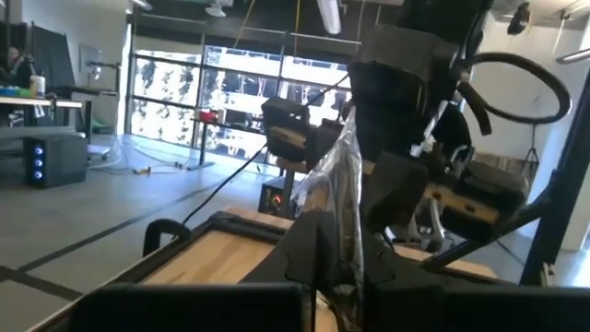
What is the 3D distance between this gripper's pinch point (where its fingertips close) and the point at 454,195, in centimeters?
11.7

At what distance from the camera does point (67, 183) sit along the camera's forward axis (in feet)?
10.46

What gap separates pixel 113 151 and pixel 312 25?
11.224 feet

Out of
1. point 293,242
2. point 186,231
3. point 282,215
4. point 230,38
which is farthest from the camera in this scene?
point 230,38

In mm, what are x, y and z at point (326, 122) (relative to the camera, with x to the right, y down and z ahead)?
(22, -35, 221)

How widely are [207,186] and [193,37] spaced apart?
234.9 centimetres

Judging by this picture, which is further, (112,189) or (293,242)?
(112,189)

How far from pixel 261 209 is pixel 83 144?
227.6 cm

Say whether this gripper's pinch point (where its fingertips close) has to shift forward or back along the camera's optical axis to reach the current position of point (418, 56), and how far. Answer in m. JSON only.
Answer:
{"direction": "forward", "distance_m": 0.061}

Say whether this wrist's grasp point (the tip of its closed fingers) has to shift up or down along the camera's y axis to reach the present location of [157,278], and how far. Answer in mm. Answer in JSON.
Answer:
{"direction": "down", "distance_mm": 171}

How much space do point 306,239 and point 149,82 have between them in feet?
17.77

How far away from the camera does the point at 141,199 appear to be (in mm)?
3153

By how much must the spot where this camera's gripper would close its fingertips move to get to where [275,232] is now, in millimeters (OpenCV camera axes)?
(-65, 142, 645)

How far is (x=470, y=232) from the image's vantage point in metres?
0.19

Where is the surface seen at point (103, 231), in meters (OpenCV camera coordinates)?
(-1.545, 0.497, 2.365)

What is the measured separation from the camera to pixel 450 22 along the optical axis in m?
0.20

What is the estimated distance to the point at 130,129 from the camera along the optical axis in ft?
16.09

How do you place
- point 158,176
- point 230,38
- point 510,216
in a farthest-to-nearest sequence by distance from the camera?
1. point 230,38
2. point 158,176
3. point 510,216

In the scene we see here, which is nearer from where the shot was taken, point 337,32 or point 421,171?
point 421,171

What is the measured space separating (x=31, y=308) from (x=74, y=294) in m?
0.18

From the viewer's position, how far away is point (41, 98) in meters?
3.07

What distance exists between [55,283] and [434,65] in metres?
2.22

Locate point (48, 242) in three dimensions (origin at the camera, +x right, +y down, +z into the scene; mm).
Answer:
(-1750, 516, 2078)

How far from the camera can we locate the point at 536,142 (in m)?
3.65

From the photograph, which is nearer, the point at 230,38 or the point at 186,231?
the point at 186,231

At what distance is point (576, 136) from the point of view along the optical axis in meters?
0.56

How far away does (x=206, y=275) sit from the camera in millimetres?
551
